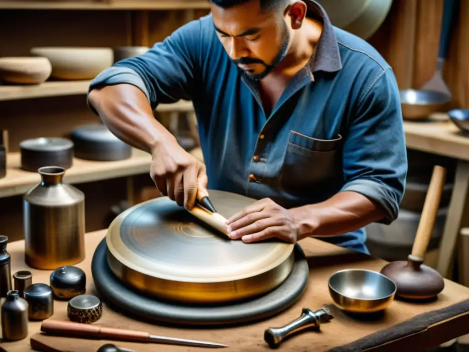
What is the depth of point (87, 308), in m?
1.422
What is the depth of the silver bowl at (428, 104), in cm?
378.5
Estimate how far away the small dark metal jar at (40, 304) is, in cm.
143.6
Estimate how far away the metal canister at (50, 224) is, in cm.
165.7
